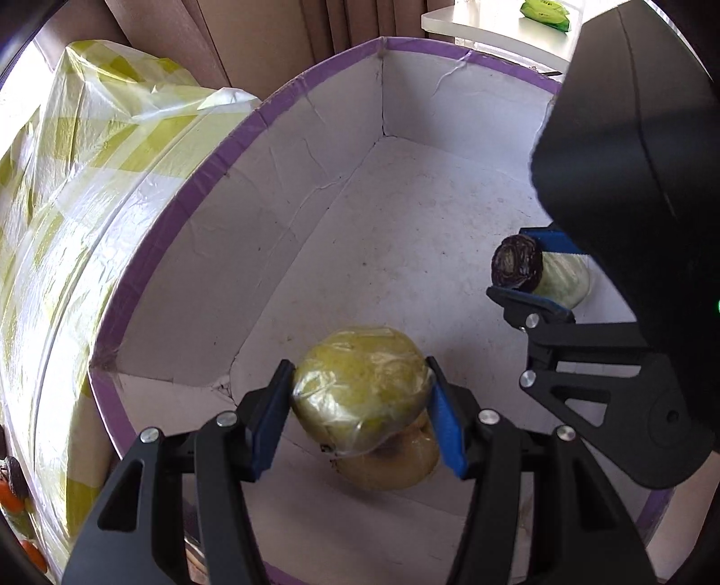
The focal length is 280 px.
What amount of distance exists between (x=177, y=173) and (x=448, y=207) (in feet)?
0.666

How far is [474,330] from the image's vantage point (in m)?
0.181

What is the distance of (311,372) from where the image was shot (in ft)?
0.310

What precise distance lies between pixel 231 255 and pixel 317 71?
5.21 inches

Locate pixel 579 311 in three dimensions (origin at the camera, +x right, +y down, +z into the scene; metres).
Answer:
(0.183, 0.012, 0.176)

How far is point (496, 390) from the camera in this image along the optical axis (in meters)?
0.164

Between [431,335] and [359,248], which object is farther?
[359,248]

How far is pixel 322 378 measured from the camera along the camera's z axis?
9.1cm

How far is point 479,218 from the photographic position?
21.5 cm

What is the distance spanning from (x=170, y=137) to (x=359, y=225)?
16.3 centimetres

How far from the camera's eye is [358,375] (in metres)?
0.088

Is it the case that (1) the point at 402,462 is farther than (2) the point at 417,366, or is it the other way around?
(1) the point at 402,462

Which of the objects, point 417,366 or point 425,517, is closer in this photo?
point 417,366

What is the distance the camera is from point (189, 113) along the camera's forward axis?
143 millimetres

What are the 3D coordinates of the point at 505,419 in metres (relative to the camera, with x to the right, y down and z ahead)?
(0.045, 0.038, 0.071)

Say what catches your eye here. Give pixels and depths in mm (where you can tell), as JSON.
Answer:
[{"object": "yellow-green wrapped fruit", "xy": [360, 389], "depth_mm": 85}, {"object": "yellow-checked plastic-covered table", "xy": [67, 202]}]

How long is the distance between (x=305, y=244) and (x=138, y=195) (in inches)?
5.31

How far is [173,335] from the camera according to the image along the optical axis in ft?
0.391
